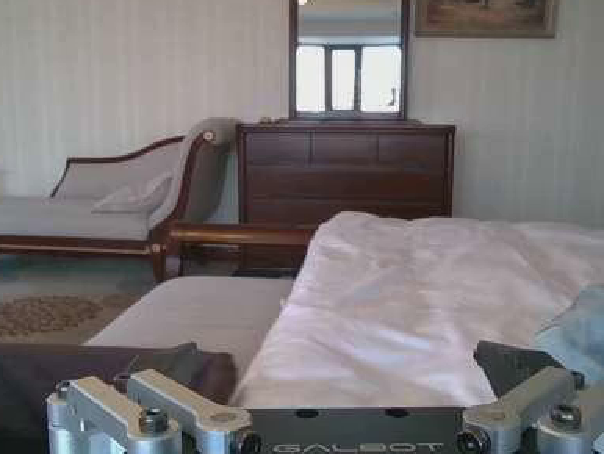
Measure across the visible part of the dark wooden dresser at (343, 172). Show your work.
Physical span ≈ 113.2 cm
Opposite edges: (240, 172), (451, 172)
Span in pixels = 451 - 240 = 211 px
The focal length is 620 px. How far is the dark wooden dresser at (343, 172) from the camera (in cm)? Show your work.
Depth = focal length * physical span / span in pixels = 620 * 113.2 / 211 = 332.6 cm
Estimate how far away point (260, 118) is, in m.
3.774
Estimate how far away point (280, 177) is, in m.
3.352
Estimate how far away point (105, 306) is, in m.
2.984
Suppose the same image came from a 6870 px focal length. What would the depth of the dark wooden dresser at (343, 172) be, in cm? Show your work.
Depth = focal length * physical span / span in pixels = 6870 * 113.2 / 211 = 3685.7 cm
